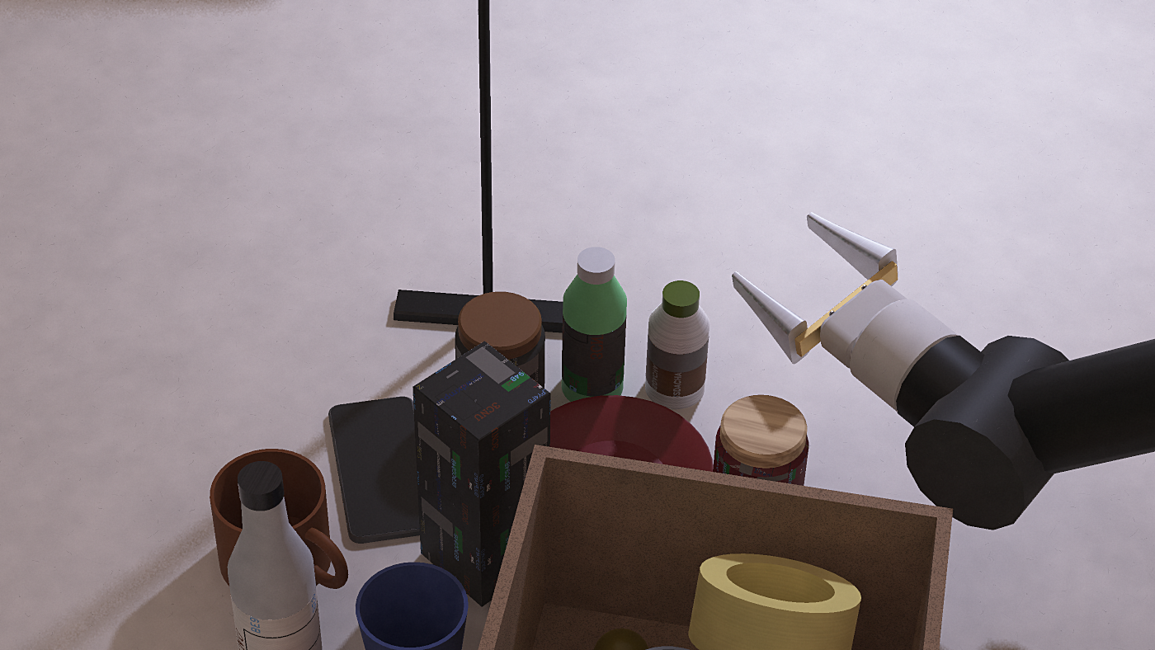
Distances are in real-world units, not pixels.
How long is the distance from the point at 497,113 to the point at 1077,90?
0.56 meters

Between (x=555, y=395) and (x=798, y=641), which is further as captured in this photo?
(x=555, y=395)

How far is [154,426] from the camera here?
190.1 cm

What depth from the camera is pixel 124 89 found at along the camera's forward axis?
220.8cm

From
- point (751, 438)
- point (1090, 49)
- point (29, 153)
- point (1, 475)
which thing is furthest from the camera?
point (1090, 49)

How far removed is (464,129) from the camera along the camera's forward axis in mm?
2175

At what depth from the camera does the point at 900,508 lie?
1627 millimetres

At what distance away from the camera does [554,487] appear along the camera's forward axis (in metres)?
1.68

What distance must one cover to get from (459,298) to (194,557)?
342 mm

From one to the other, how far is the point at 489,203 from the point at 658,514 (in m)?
0.35

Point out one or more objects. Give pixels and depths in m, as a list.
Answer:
- bottle [593,328]: 1.857 m
- box [474,461]: 1.660 m

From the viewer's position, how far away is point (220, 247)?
2.06 m

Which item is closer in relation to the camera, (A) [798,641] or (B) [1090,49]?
(A) [798,641]

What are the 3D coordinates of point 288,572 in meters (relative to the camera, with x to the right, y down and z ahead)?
(-0.199, 0.170, 1.598)

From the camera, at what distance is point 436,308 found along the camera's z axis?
1987 millimetres

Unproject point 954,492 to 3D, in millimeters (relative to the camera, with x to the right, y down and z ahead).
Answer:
(274, 121, 1681)

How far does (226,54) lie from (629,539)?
78.8cm

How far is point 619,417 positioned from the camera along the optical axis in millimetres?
1899
